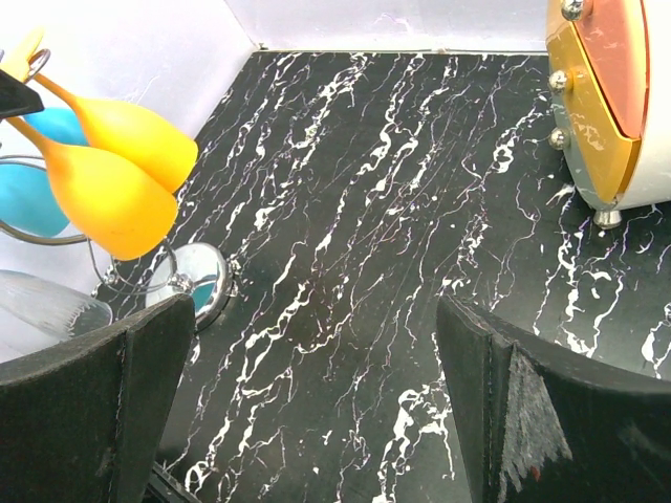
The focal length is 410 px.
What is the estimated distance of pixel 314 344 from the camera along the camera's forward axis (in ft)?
1.635

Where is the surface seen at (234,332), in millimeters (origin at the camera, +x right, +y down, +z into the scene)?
(-136, 103, 552)

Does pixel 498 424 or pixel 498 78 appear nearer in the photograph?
pixel 498 424

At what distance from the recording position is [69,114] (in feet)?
1.504

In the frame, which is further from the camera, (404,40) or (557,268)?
(404,40)

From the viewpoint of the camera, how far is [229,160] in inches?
28.34

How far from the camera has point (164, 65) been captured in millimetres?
734

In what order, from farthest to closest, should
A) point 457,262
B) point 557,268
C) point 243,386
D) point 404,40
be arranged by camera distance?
point 404,40, point 243,386, point 457,262, point 557,268

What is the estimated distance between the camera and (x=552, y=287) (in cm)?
42.3

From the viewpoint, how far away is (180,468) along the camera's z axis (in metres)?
0.492

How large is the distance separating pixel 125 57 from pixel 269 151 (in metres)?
0.287

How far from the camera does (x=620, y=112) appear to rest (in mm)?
284

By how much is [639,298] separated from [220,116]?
28.26 inches

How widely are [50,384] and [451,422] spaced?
39.5cm

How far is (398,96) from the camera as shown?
0.632 metres

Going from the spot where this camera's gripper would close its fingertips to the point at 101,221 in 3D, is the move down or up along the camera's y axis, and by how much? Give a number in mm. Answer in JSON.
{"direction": "up", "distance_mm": 46}

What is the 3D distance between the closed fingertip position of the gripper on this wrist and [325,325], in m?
0.361

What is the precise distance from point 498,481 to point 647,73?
27.7 cm

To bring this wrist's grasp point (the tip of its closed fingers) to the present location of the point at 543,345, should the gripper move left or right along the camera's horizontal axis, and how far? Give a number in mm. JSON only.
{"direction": "right", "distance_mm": 57}

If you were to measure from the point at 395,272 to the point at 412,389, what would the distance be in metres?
0.137

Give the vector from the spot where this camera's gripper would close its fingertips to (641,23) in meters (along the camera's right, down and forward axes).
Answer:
(0.194, -0.158, 0.100)

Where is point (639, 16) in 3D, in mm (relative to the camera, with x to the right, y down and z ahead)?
(185, -146, 249)

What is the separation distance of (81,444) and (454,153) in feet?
1.763

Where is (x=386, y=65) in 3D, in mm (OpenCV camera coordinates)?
(82, -312, 675)

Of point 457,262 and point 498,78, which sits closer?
point 457,262

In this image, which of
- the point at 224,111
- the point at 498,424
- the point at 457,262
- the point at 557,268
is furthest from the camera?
the point at 224,111

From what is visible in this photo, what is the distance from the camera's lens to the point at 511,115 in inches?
21.13
